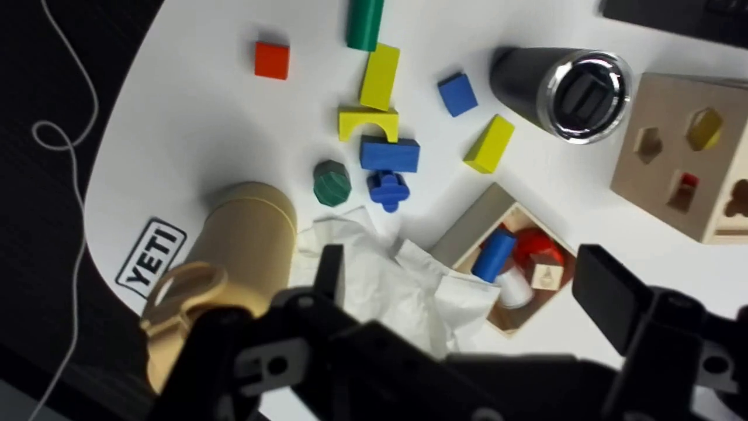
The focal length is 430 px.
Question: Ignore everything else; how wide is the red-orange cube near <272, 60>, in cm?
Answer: Roughly 3.2 centimeters.

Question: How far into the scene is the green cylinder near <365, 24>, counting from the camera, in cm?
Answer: Around 40.7 centimeters.

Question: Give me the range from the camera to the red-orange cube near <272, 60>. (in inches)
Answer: 16.0 inches, roughly.

